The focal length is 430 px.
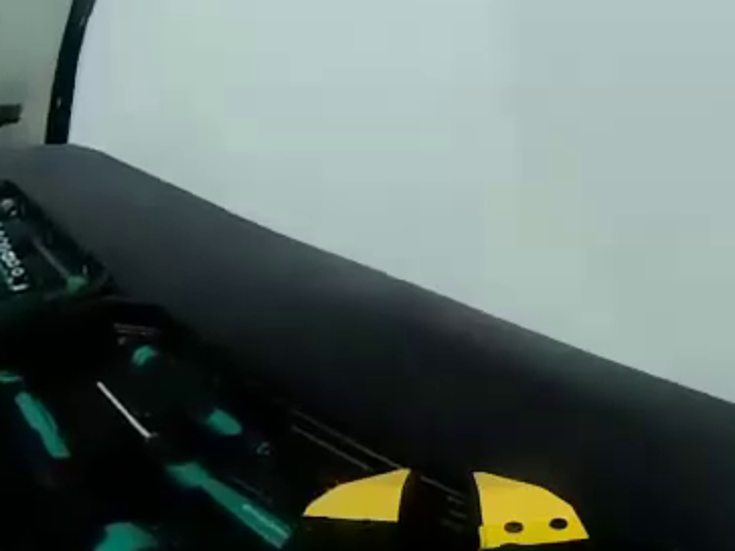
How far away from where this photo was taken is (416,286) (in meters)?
0.38

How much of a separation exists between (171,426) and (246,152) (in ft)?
1.25

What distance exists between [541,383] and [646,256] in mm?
143

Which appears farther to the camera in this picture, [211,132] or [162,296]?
[211,132]

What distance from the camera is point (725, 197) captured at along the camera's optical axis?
236mm

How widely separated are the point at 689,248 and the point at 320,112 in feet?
1.15

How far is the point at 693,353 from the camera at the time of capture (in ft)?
0.89

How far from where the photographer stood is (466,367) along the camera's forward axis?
0.24 meters

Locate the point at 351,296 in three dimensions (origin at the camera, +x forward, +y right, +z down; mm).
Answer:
(314, -12, 15)

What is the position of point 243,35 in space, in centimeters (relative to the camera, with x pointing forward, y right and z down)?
(42.8, -15.5, -27.3)

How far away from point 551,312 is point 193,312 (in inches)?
10.61

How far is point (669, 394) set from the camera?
0.26m

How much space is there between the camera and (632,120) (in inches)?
10.34

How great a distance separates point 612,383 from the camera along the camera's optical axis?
260mm

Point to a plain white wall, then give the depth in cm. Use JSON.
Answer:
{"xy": [614, 98], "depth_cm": 26.6}

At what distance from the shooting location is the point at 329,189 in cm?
41.0

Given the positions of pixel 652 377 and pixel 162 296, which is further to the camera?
pixel 652 377

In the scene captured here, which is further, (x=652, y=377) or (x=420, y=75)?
(x=420, y=75)
